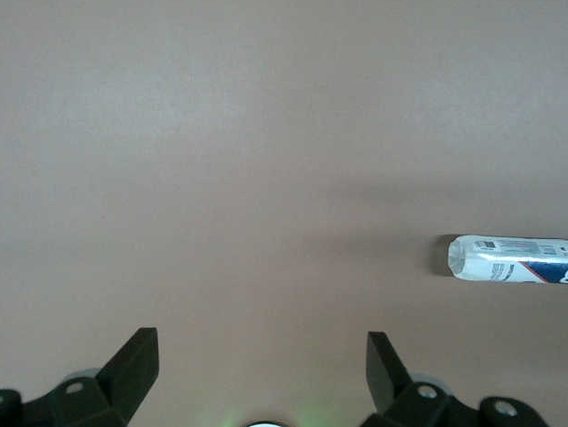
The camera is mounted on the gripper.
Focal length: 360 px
Pixel (219, 309) sits 0.644 metres from the camera.
The camera depth at pixel (237, 385) is 0.676 metres.
The range from the camera to pixel (352, 195) is 0.606 metres.
As the crow flies, pixel (352, 195) to pixel (545, 197) is 0.339 metres.
Between pixel (417, 191) and pixel (372, 383), the one closer to the camera is pixel (372, 383).
The z-distance from the camera to pixel (345, 260) is 0.629 metres.
In this image, the depth of pixel (545, 197) is roughly 0.611 metres.
In the real scene, pixel (237, 385) and pixel (219, 309) are separated by 0.161 metres, point to point.
